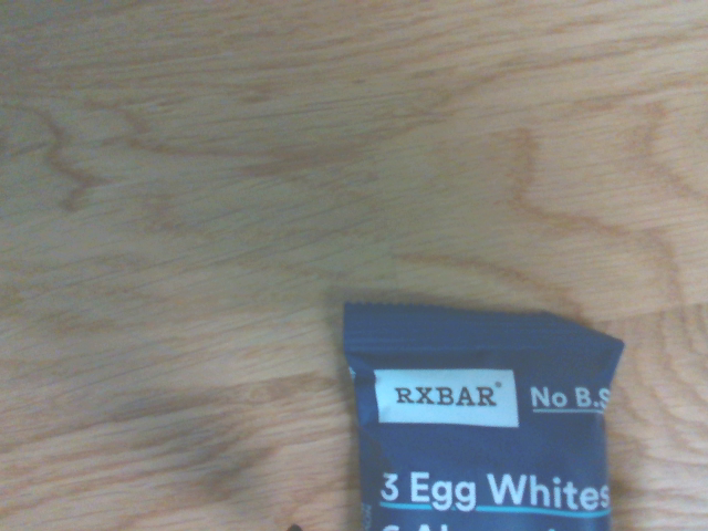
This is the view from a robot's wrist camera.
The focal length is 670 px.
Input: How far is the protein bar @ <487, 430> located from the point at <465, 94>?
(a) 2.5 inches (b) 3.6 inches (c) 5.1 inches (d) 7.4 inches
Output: (b) 3.6 inches
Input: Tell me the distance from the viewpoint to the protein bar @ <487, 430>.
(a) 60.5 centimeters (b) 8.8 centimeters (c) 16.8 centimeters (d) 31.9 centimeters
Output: (c) 16.8 centimeters
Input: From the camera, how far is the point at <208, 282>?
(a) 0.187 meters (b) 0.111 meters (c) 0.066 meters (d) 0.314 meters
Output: (a) 0.187 meters
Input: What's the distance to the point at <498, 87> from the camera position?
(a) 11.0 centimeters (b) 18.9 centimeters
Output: (b) 18.9 centimeters
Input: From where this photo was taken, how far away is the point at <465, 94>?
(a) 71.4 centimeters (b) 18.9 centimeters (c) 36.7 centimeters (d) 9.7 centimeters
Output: (b) 18.9 centimeters
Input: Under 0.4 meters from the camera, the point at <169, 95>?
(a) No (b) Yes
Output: (b) Yes
